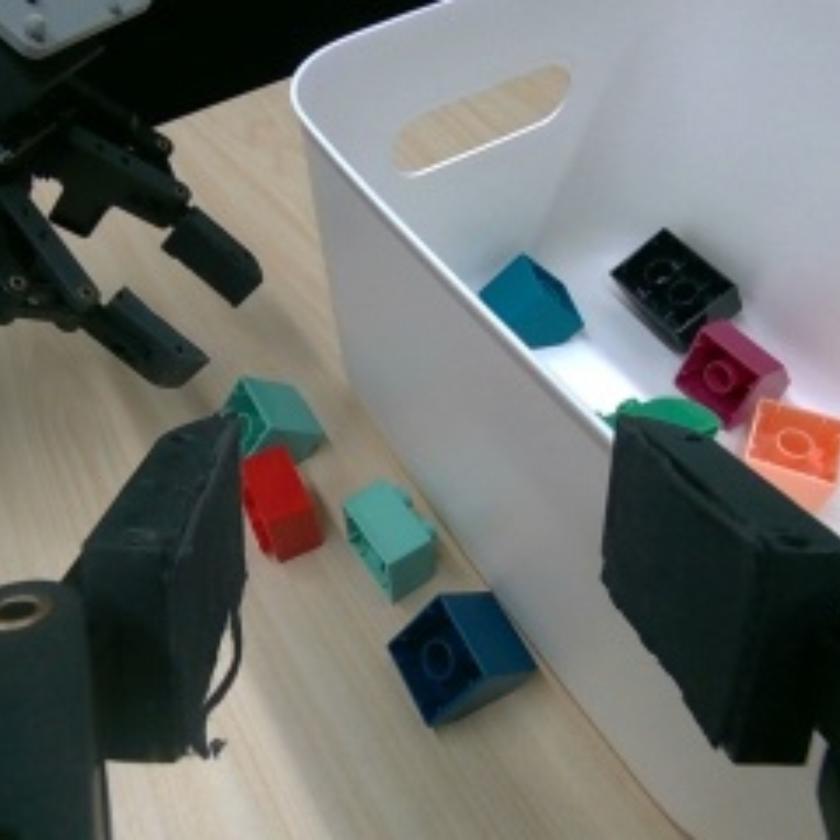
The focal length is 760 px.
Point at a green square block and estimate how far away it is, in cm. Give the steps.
Pixel: (393, 537)
Edges: (358, 491), (422, 579)
Apparent size = sqrt((422 - 358)^2 + (579 - 491)^2) = 109 px
Actual size: about 3.9 cm
Distance from the camera = focal length * actual size / apparent size = 760 * 3.9 / 109 = 27.2 cm
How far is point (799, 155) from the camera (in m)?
0.282
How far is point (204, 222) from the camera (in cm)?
30.1
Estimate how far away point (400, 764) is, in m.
0.250
